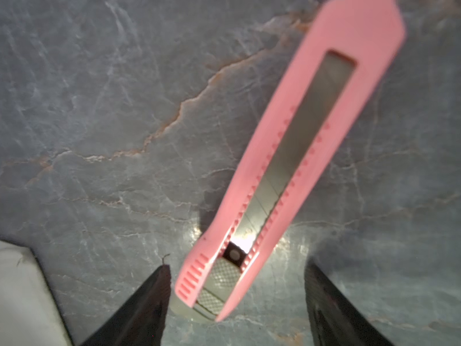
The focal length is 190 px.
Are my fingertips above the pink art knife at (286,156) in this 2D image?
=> no
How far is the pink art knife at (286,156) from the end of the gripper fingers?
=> ~6.3 cm
